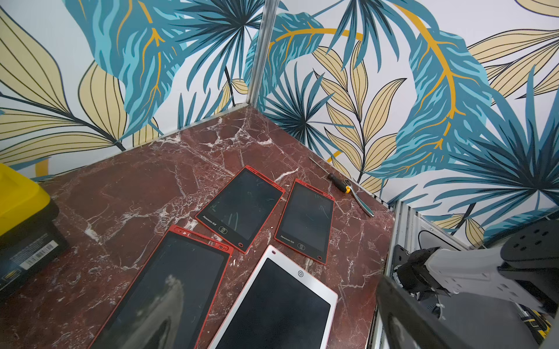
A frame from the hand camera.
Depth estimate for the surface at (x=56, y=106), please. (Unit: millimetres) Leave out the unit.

374

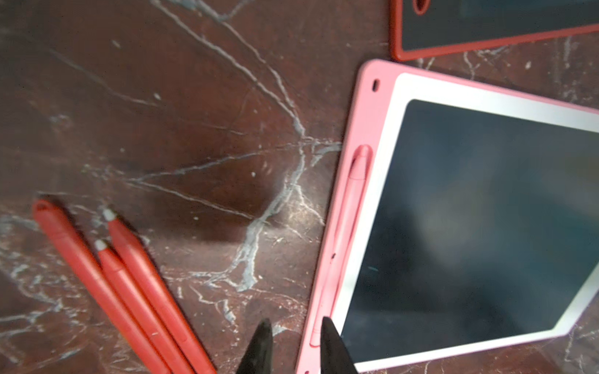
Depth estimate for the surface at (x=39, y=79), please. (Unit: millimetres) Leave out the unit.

78

